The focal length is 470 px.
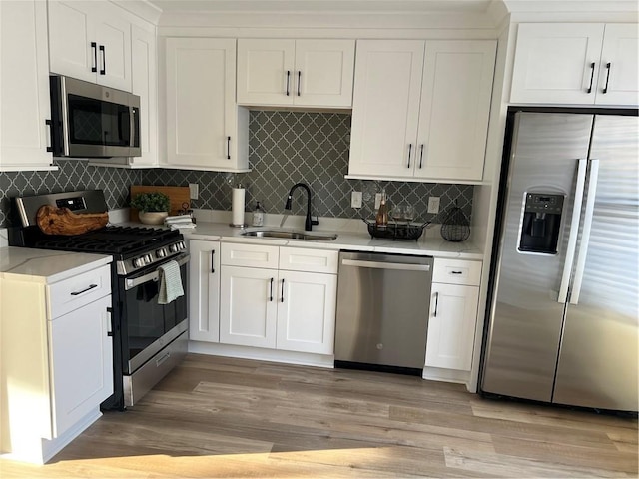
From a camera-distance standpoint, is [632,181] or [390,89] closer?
[632,181]

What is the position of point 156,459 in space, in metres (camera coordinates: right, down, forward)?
(-0.79, 1.06, 2.25)

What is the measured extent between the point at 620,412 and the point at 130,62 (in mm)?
3762

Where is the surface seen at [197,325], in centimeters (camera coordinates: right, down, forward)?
(-88, 62, 334)

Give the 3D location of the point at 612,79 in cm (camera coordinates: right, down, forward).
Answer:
(167, -91, 266)

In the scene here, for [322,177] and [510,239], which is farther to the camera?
[322,177]

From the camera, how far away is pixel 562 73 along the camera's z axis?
2705 millimetres

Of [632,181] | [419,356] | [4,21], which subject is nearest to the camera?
[4,21]

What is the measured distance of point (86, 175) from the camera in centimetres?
315

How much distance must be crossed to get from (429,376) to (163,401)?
5.70ft

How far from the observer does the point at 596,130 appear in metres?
2.54

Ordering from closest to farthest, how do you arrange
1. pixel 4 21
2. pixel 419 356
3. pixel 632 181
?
pixel 4 21, pixel 632 181, pixel 419 356

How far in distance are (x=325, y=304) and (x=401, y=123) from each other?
52.5 inches

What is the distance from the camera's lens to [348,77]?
316 cm

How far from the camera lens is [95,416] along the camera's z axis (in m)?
2.54

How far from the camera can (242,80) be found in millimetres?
3271

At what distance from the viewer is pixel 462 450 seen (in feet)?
7.94

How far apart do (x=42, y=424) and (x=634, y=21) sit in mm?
3670

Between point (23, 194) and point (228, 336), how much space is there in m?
1.55

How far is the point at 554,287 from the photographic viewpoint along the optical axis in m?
2.71

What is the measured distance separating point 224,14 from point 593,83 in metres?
2.36

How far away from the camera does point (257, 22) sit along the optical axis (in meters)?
3.18
